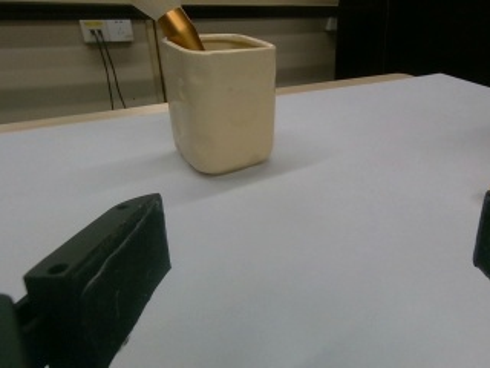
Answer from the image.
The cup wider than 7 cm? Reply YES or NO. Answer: YES
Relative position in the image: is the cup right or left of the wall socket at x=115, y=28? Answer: Right
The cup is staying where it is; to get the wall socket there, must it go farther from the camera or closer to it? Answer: Closer
